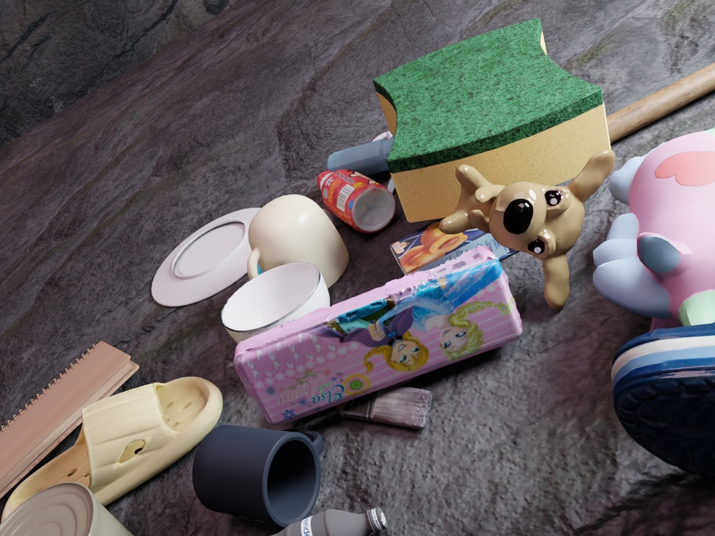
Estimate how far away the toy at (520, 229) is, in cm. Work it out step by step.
Edge pixels: (608, 150), (553, 308)
Real size ≈ 14.1 cm
Size in pixels = sqrt((608 - 553)^2 + (308 - 150)^2) = 167 px
Focal length ≈ 680 px
Depth = focal length * real size / size in pixels = 680 * 14.1 / 167 = 57.4 cm
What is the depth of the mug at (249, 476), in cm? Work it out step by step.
Edge pixels: (192, 476), (321, 476)
Real size ≈ 10.6 cm
Size in pixels = 321 - 192 = 129 px
Depth = focal length * real size / size in pixels = 680 * 10.6 / 129 = 55.9 cm
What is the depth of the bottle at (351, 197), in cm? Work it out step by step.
Edge pixels: (317, 176), (391, 219)
Real size ≈ 10.6 cm
Size in pixels = sqrt((391 - 317)^2 + (219 - 176)^2) = 86 px
Depth = focal length * real size / size in pixels = 680 * 10.6 / 86 = 83.8 cm
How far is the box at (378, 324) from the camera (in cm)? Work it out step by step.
Edge pixels: (247, 392), (510, 290)
Real size ≈ 24.9 cm
Size in pixels = sqrt((510 - 247)^2 + (392 - 290)^2) = 282 px
Depth = focal length * real size / size in pixels = 680 * 24.9 / 282 = 60.0 cm
